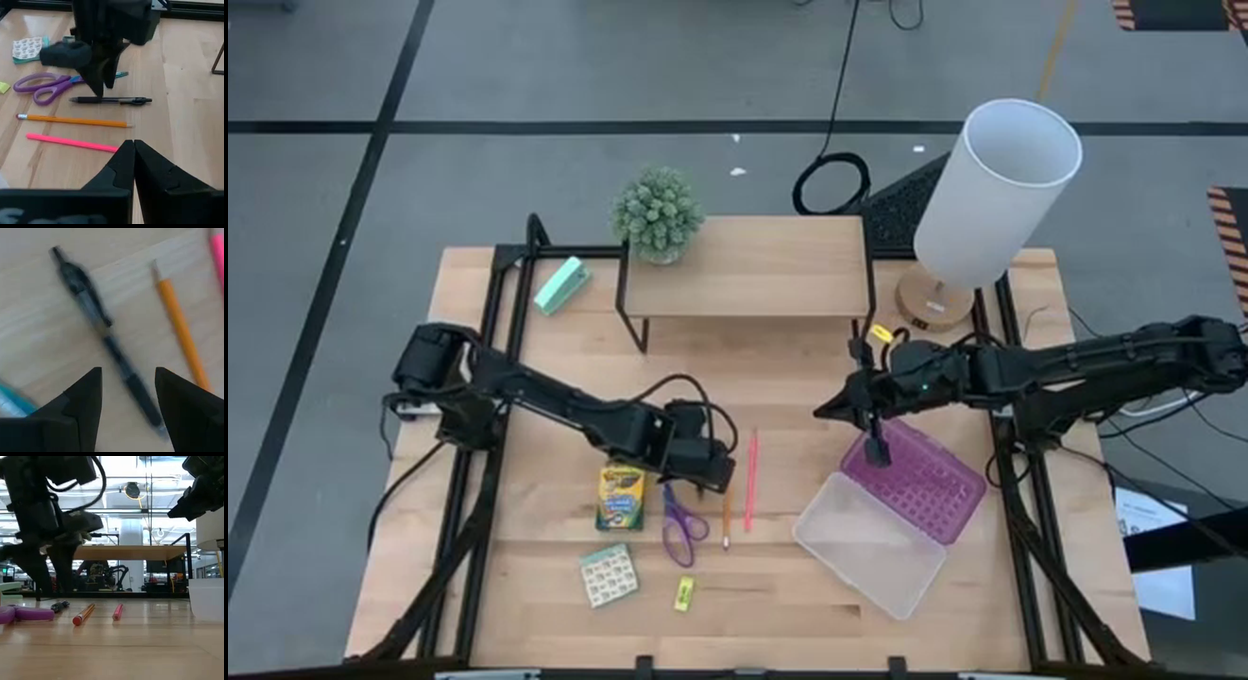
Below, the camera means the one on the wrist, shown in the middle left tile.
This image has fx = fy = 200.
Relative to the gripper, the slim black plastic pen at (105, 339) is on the left.
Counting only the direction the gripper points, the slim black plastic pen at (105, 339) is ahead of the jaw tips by 2 cm.
